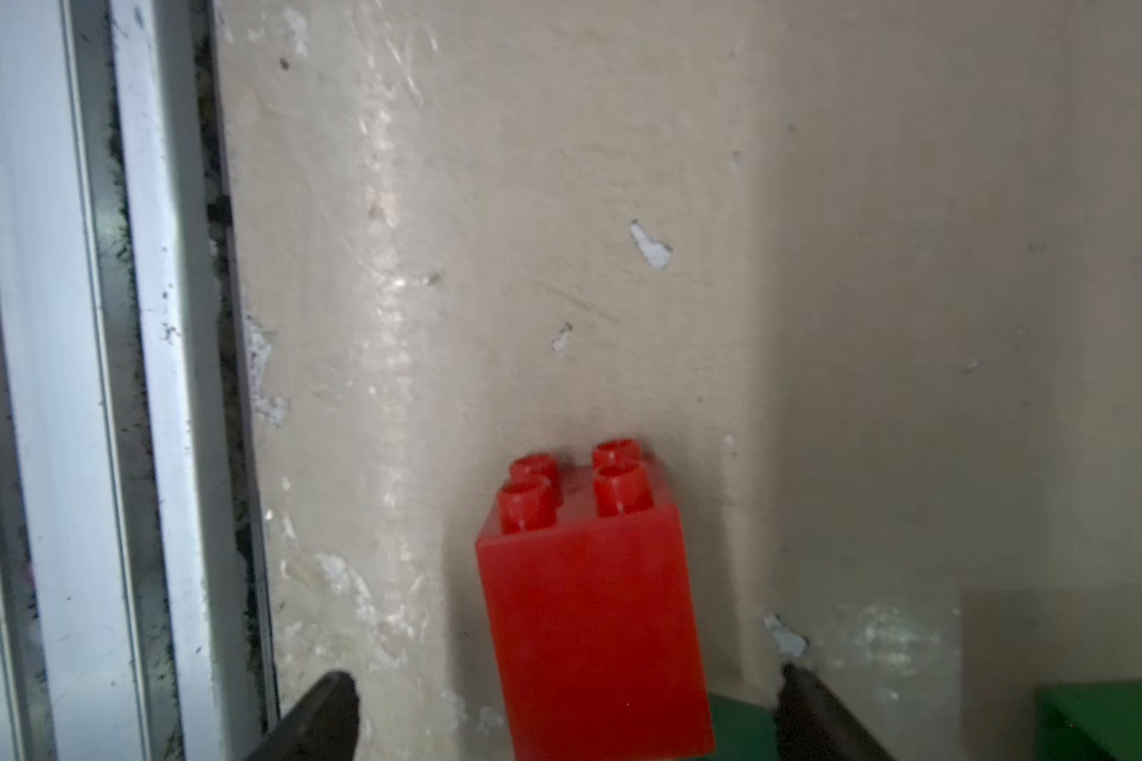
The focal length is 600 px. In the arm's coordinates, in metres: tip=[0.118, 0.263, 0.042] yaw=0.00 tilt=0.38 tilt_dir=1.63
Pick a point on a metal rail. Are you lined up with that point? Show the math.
Metal rail: at (35, 313)
Spot straight below the gripper: (561, 705)
Offset right in the picture ≈ -0.109 m
Offset up in the picture ≈ 0.060 m
Picture right, in the arm's axes = (cos(yaw), sin(yaw)) = (cos(0.00), sin(0.00)) = (1.000, 0.000)
Picture up, in the arm's axes = (-sin(yaw), cos(yaw)) = (0.000, 1.000)
Move = offset right × picture right + offset up × picture up = -0.109 × (1.000, 0.000) + 0.060 × (0.000, 1.000) = (-0.109, 0.060) m
Goal = tip + move = (0.118, 0.263) + (-0.109, 0.060) = (0.009, 0.323) m
Distance to move = √((-0.109)² + 0.060²) = 0.124 m
Lined up (within 0.02 m)? 0.124 ≥ 0.02, so no
